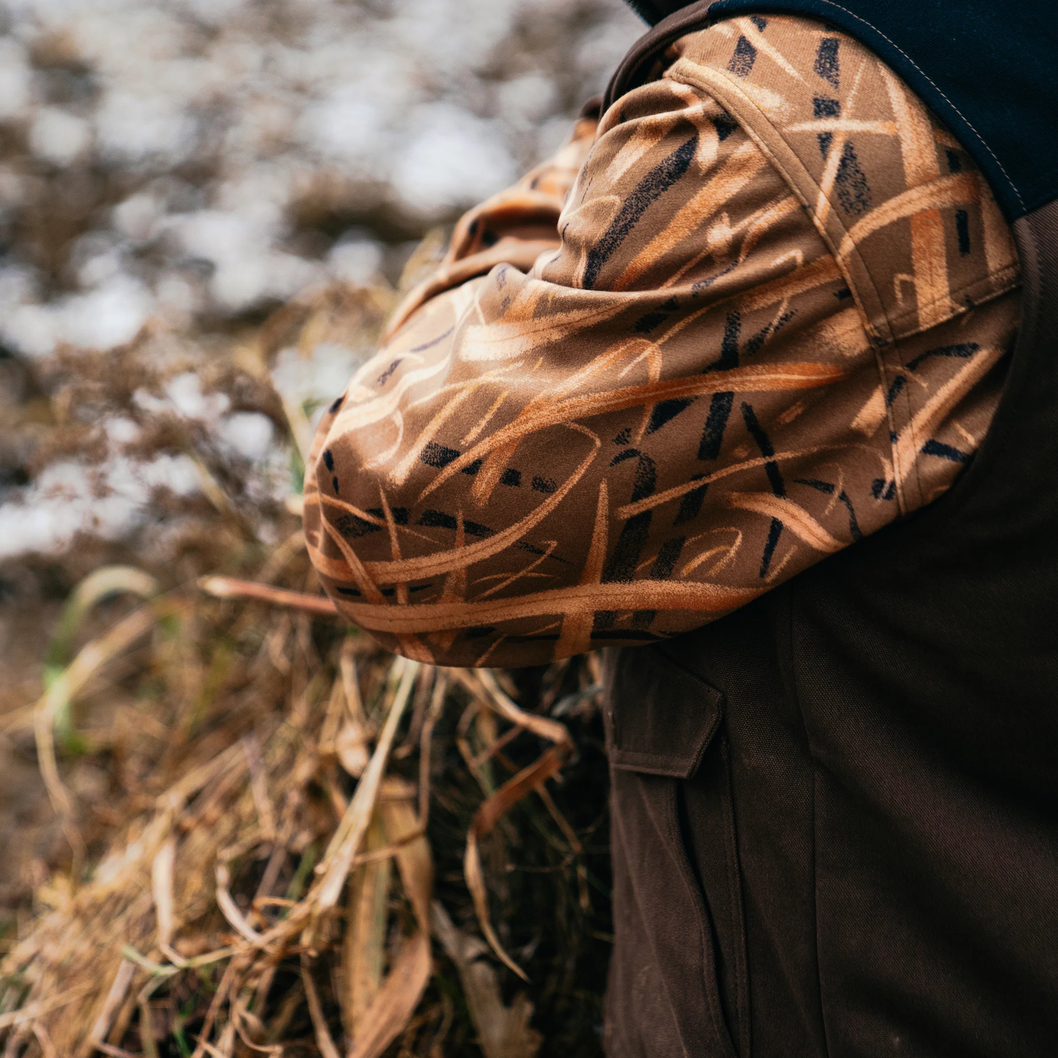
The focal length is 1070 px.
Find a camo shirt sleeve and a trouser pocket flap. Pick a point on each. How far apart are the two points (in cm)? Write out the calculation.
Camo shirt sleeve: pixel (670, 361), depth ~ 49.0 cm
Trouser pocket flap: pixel (657, 713), depth ~ 61.8 cm
Offset across the image ~ 18.3 cm
Depth offset = 61.8 - 49.0 = 12.8 cm
Straight-line distance = sqrt(offset across the image**2 + depth offset**2) = sqrt(18.3**2 + 12.8**2) = 22.3 cm
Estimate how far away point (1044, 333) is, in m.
0.442
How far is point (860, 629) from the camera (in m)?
0.529
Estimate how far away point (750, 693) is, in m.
0.569
